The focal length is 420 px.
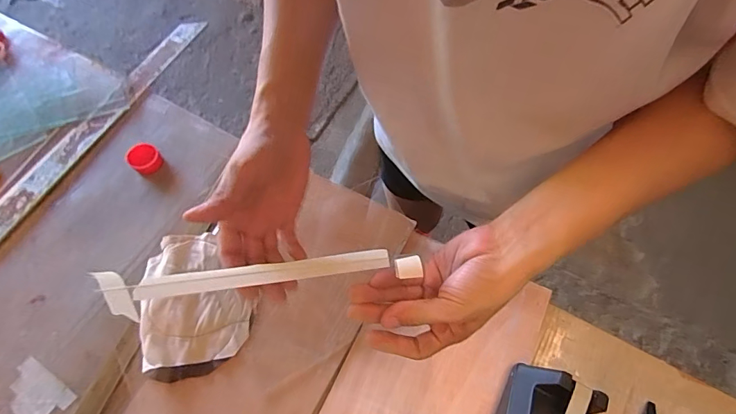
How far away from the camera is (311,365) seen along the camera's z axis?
48.1 cm

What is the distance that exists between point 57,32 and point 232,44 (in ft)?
2.39

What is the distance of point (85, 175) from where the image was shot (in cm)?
62.4

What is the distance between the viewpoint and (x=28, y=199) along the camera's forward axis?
0.61 meters

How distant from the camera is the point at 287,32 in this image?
38.2 centimetres

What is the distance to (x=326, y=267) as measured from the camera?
1.090 feet

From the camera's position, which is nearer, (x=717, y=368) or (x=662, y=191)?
(x=662, y=191)

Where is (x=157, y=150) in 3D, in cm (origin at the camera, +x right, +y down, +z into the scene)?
(-29.6, -7.8, 63.1)

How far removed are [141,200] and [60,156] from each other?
14.2 cm

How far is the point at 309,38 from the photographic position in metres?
0.39

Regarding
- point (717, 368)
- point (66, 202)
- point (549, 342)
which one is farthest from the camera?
point (717, 368)

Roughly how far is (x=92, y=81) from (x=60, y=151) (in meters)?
0.12

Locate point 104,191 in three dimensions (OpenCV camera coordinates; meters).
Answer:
(-0.358, -0.020, 0.612)

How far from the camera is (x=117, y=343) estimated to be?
0.51m

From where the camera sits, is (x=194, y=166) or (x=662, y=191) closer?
(x=662, y=191)

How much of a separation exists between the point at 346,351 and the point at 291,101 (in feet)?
0.95

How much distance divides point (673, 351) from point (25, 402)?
5.093 feet

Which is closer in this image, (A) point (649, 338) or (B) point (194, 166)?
(B) point (194, 166)

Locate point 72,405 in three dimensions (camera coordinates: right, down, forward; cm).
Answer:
(-32.5, 22.1, 48.4)

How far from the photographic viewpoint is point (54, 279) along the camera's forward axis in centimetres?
55.5

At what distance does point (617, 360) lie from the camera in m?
0.47

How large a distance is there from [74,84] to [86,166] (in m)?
0.15

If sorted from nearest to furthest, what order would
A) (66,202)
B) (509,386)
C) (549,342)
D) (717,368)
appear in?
(509,386)
(549,342)
(66,202)
(717,368)
